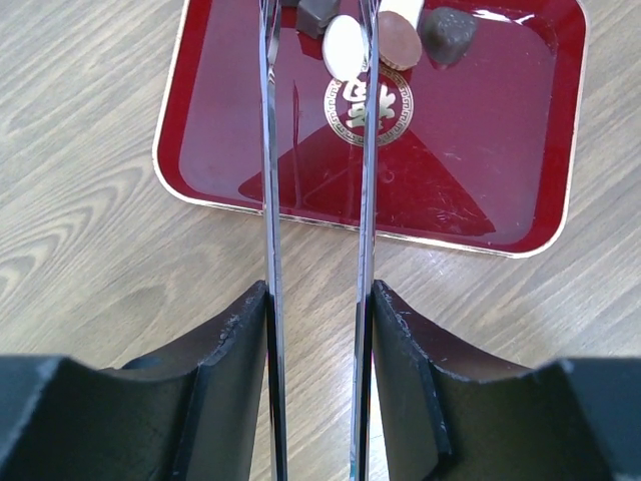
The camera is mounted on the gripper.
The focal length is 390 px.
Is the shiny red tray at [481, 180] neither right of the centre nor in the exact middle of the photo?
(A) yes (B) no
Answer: B
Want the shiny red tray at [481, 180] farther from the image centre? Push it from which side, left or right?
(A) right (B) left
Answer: B
